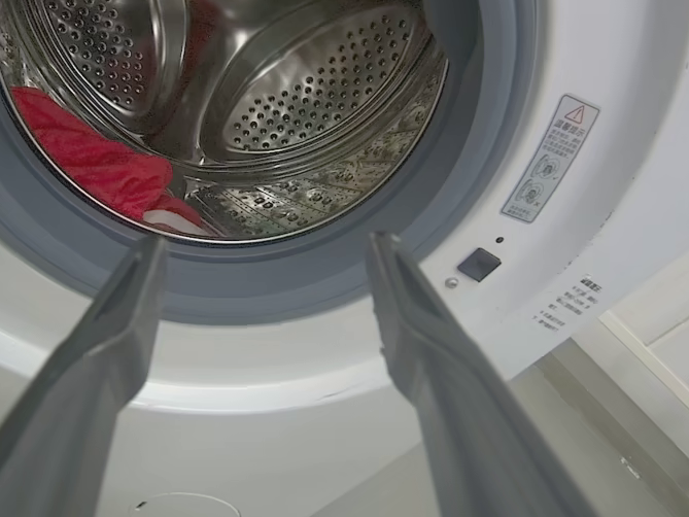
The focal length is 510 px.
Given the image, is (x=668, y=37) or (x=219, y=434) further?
(x=219, y=434)

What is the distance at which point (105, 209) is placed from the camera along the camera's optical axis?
0.390 metres

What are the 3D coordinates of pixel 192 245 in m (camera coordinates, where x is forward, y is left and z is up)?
(0.416, 0.128, 0.010)

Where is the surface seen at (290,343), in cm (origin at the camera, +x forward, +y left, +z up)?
(39.6, 4.2, -6.5)

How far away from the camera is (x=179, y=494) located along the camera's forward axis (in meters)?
0.484

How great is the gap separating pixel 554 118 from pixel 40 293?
34.9cm

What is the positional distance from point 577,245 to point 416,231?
0.101 meters

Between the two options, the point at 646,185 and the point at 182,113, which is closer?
the point at 646,185

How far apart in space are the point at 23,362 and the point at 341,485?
309 mm

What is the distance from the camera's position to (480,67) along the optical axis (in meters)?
0.279

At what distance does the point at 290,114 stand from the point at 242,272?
13.88 inches

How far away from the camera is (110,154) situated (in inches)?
16.25

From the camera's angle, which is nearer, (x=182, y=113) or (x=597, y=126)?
(x=597, y=126)

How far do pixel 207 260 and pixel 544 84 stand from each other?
263 millimetres

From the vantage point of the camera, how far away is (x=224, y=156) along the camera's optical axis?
69.3 cm

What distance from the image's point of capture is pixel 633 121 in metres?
0.301

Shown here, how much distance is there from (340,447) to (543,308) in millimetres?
211

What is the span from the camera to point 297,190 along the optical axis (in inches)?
26.35

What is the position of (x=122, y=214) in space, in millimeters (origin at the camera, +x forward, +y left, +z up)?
(399, 183, 35)

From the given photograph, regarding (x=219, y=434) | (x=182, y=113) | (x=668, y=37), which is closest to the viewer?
(x=668, y=37)

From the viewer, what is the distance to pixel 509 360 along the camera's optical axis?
41.0 centimetres

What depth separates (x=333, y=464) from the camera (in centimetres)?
47.9

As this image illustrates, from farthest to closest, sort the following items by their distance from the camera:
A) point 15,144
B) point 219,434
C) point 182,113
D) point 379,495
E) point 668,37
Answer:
point 379,495 > point 182,113 > point 219,434 > point 15,144 > point 668,37
